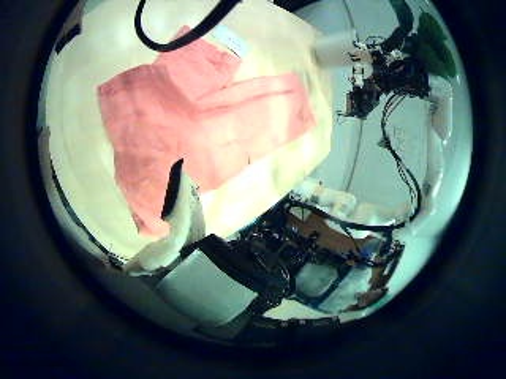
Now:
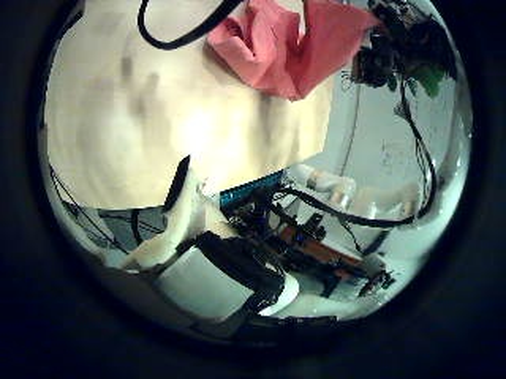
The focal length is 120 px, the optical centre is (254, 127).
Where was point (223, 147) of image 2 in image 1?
[225, 213]
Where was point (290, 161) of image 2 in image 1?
[292, 185]
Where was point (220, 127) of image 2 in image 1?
[217, 205]
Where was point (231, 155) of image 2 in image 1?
[233, 213]
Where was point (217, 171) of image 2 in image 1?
[227, 224]
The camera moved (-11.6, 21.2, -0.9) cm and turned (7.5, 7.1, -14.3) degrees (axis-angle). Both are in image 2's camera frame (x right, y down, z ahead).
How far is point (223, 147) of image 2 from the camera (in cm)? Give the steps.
In image 1: (225, 213)
Lens distortion: too large to triangulate
Estimated depth ≈ 26.1 cm
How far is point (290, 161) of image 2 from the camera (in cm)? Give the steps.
In image 1: (292, 185)
Lens distortion: too large to triangulate
Estimated depth ≈ 48.0 cm
